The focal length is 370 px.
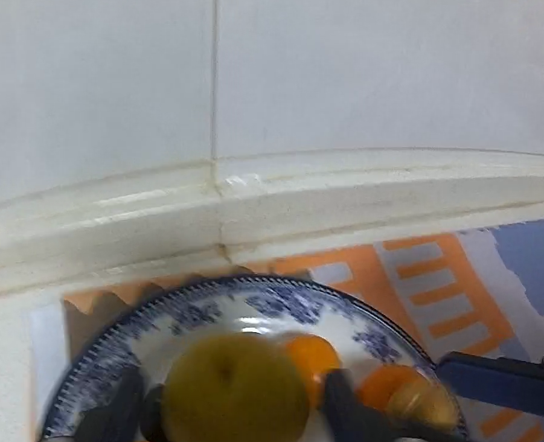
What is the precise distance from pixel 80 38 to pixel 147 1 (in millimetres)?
36

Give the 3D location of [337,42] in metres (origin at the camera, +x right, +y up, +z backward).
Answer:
(0.040, 0.105, -0.197)

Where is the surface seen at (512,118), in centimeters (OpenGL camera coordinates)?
(22.7, 10.6, -28.9)

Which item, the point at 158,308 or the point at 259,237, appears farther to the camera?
the point at 259,237

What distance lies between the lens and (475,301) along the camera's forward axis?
245 mm

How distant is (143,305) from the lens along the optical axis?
193 mm

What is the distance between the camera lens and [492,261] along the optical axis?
0.280 meters

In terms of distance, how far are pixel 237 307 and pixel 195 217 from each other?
0.063m

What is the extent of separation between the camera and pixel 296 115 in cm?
22.3

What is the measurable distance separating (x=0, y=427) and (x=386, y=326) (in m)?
0.229

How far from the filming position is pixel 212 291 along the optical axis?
20.8cm

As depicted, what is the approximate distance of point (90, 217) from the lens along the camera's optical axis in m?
0.202

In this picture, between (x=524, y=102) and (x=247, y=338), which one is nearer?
(x=247, y=338)

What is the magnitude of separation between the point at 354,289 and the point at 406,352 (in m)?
0.057

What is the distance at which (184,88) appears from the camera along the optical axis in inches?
7.32

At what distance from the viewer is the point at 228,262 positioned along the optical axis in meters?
0.245

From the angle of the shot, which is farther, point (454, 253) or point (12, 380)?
point (454, 253)

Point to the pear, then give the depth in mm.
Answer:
(235,404), 84 mm
